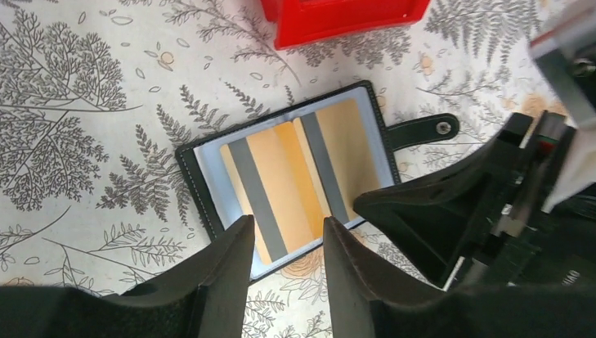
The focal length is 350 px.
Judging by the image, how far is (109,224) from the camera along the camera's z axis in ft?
0.681

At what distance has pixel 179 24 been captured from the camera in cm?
22.3

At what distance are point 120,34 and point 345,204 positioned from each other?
0.603 feet

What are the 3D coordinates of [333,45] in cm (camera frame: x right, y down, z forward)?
(2.7, -9.3, 26.8)

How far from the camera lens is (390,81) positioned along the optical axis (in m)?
0.290

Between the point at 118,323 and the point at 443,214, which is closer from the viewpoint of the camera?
the point at 118,323

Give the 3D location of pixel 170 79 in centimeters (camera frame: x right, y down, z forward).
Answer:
(-8.0, -5.6, 22.1)

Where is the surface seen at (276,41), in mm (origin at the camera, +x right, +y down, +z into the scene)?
(-13, -78, 217)

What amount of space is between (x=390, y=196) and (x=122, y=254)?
17.0 cm

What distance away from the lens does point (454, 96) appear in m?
0.319

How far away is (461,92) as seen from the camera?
322mm

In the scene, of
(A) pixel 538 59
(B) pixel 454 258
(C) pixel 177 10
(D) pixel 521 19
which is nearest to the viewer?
(A) pixel 538 59

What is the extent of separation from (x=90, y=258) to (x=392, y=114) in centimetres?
24.0

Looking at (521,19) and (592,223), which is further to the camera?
(521,19)

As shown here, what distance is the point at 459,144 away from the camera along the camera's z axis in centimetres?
32.2

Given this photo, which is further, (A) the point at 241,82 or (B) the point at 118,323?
(A) the point at 241,82

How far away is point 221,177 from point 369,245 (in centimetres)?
13.5

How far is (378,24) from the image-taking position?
0.245 m

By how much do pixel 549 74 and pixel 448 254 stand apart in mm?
119

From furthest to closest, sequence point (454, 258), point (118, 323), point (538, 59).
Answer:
point (454, 258) → point (538, 59) → point (118, 323)

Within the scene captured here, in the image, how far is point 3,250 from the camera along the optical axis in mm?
187

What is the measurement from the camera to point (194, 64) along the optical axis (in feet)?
0.744

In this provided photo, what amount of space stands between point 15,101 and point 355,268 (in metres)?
0.206
